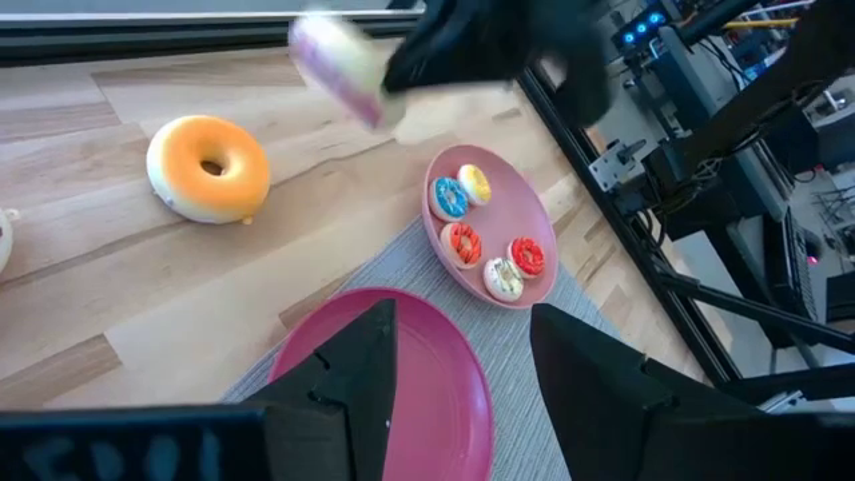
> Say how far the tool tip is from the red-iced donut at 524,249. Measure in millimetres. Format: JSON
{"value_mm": 399}
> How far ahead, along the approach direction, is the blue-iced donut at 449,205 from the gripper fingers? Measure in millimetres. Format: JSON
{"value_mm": 336}
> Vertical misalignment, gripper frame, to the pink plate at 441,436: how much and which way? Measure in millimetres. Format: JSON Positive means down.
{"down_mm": 217}
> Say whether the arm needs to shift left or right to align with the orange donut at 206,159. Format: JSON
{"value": "left"}
